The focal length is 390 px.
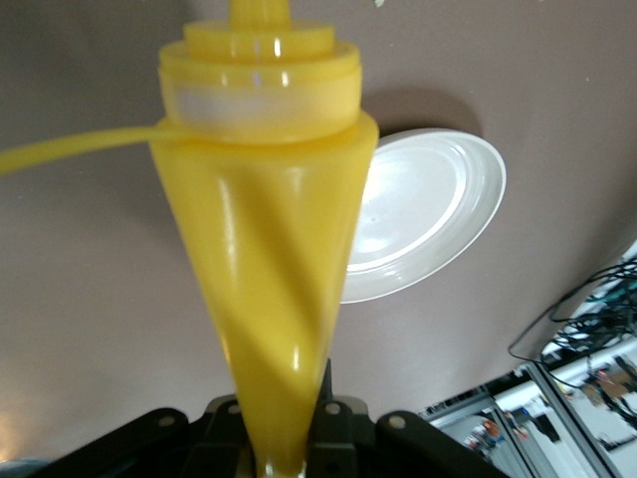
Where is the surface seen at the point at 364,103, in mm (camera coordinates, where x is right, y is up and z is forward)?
(29, 90, 250)

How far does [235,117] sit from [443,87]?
0.184 meters

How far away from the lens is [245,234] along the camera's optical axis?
0.121m

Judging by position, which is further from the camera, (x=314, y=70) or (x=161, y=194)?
(x=161, y=194)

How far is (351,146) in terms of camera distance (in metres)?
0.186

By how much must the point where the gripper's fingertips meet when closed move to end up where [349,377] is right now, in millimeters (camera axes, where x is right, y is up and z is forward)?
(60, -176, 498)

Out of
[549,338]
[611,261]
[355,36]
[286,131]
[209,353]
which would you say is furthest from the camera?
[549,338]

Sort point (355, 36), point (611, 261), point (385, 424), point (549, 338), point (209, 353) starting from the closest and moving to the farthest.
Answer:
1. point (385, 424)
2. point (355, 36)
3. point (209, 353)
4. point (611, 261)
5. point (549, 338)

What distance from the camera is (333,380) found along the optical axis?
2.125ft

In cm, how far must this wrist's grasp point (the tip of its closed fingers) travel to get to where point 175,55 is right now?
16.2

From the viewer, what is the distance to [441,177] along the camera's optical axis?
1.060 feet

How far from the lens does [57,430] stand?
0.461m

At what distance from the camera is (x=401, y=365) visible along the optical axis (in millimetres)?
707

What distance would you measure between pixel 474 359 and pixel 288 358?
0.856 metres

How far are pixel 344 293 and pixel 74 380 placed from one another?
11.49 inches

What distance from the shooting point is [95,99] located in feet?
0.650

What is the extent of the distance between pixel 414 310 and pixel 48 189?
0.443 m

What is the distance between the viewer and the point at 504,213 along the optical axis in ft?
1.377

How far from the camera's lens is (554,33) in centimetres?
26.0

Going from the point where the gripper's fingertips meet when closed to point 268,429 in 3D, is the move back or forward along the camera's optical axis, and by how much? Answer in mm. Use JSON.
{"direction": "back", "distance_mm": 55}

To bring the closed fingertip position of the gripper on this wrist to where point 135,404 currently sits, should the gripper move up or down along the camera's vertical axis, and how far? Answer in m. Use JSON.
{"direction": "down", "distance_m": 0.146}

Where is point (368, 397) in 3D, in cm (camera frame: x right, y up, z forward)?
(10.0, -32.9, 80.4)

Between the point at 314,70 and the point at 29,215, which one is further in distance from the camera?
the point at 29,215

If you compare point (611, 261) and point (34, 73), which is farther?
point (611, 261)

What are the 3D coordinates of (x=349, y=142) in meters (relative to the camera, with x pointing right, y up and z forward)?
(0.014, 0.047, 0.186)

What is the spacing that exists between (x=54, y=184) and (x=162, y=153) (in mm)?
144

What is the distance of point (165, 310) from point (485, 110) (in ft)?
1.049
